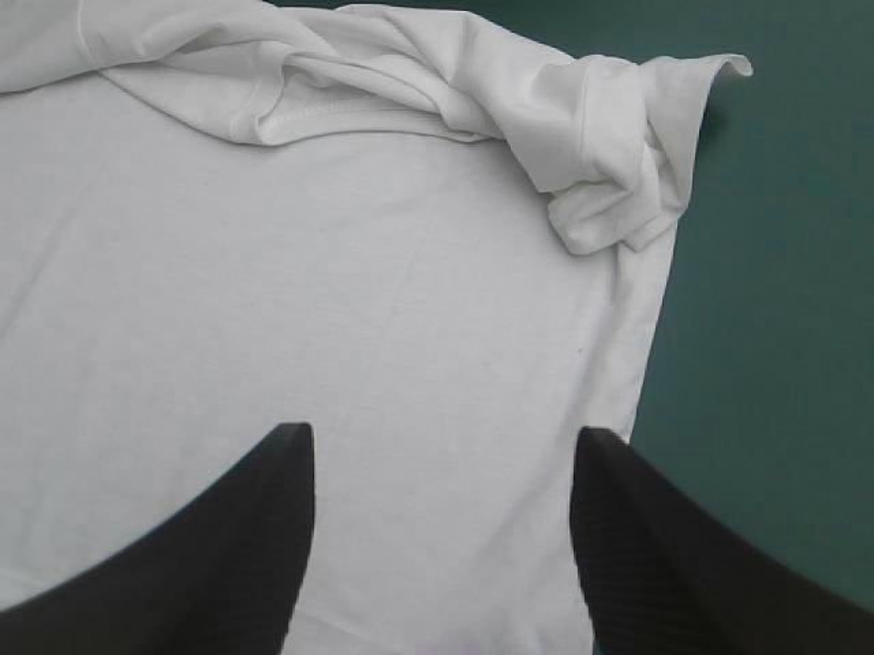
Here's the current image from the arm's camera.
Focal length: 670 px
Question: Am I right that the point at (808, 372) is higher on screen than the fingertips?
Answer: yes

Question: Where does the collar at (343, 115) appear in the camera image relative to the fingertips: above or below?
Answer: above

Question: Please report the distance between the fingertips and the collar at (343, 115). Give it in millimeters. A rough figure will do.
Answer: approx. 396 millimetres

